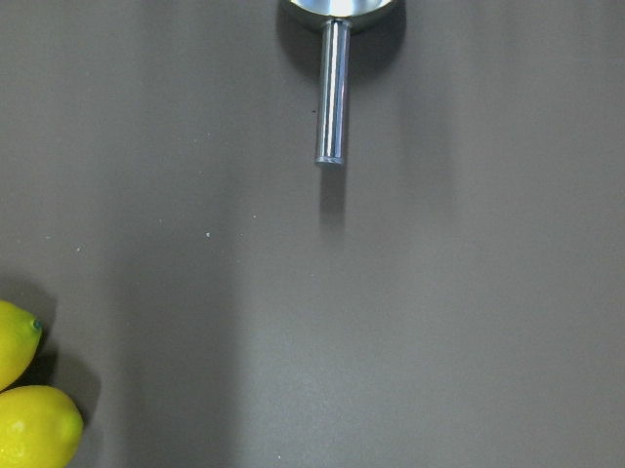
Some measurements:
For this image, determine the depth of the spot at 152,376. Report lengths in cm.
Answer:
33.9
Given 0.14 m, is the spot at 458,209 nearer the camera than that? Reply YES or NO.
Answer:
NO
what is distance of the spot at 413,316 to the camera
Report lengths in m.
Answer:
0.337
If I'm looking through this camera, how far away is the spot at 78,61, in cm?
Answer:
33.7
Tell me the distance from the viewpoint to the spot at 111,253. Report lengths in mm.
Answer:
338
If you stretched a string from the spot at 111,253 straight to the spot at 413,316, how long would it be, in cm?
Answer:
23.0
